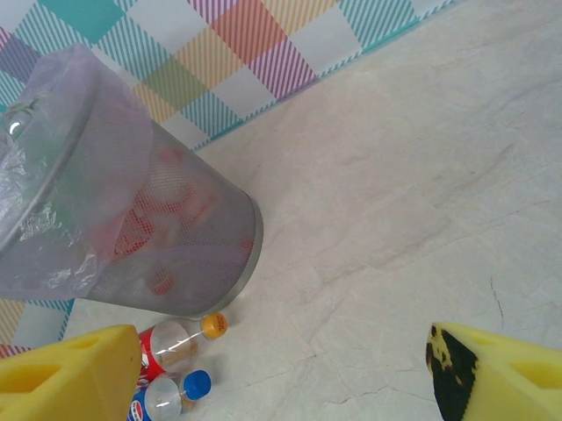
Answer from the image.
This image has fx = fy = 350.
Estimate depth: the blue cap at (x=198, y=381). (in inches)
Somewhere near 16.0 inches.

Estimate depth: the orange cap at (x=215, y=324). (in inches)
Somewhere near 16.7 inches.

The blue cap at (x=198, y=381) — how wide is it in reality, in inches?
1.2 inches

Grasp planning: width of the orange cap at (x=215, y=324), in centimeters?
It's about 3.0 centimeters across.

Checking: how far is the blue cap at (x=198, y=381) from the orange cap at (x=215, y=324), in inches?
~2.7 inches

